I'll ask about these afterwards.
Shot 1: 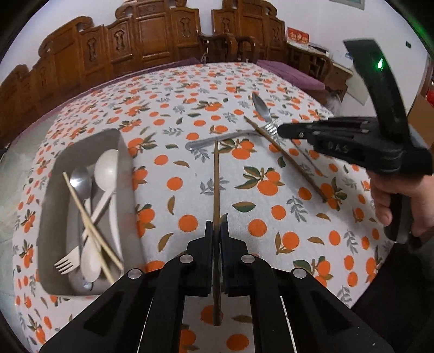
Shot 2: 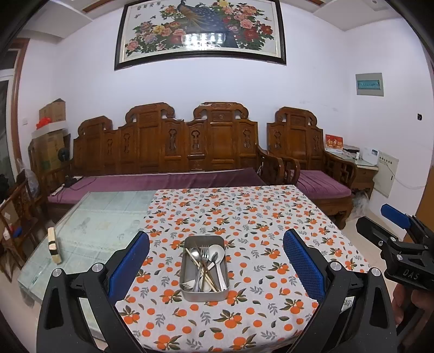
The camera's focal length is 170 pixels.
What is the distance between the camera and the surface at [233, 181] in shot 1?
Roughly 21 cm.
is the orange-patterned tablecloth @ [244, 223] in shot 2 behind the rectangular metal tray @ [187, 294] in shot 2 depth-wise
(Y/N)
Y
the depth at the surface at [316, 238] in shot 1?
Depth: 17 cm.
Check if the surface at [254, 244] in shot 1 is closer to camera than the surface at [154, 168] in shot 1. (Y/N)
Y
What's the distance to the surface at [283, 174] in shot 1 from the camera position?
22 cm from the camera.
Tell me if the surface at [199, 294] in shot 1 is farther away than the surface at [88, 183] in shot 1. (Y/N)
N
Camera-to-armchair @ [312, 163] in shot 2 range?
About 160 cm.
